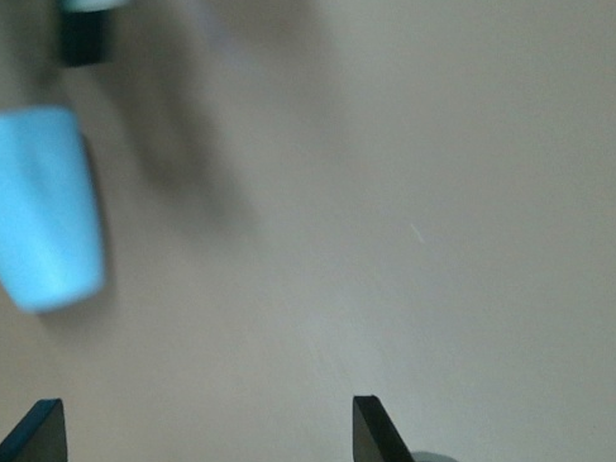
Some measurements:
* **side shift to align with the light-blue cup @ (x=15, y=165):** left: 10.5 centimeters
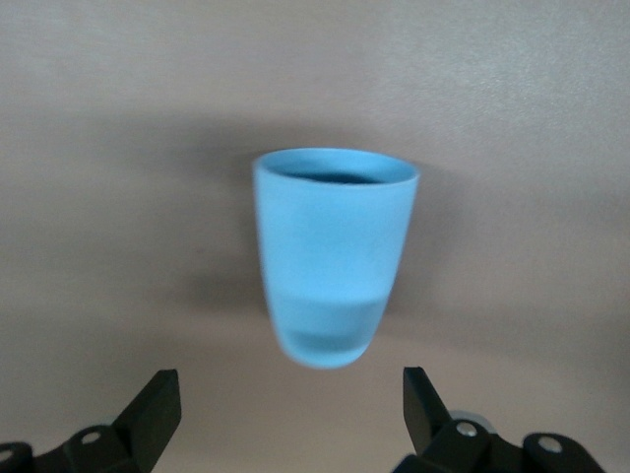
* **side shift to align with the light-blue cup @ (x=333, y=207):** right: 1.7 centimeters
